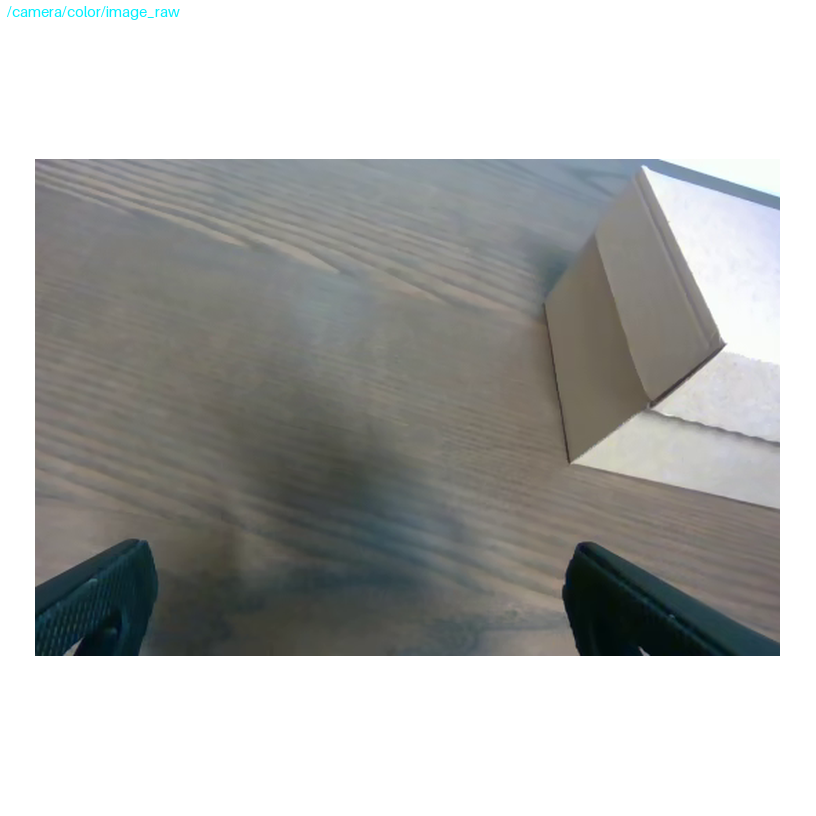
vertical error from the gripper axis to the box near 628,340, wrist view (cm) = 0.8 up
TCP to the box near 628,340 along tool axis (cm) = 13.5
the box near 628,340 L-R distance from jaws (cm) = 13.0 to the right
